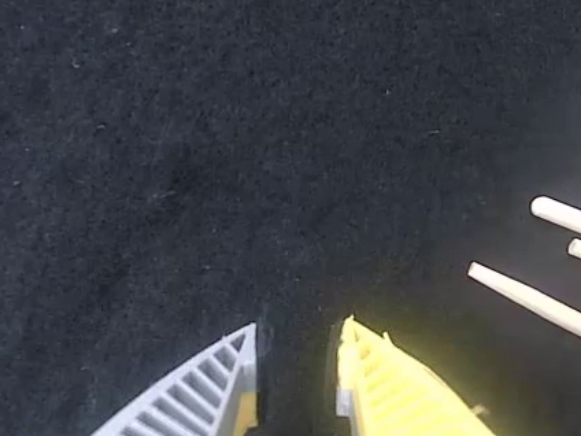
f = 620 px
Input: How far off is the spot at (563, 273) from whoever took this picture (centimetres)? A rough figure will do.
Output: Roughly 16 centimetres from the viewpoint.
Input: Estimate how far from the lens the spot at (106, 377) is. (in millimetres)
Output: Depth: 147 millimetres.
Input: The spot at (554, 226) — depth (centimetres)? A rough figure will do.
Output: Its depth is about 17 centimetres.
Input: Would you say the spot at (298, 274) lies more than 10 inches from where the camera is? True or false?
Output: false
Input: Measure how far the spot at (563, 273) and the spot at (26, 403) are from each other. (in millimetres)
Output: It's about 137 millimetres.
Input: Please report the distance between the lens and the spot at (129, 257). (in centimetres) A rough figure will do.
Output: About 16 centimetres from the camera.
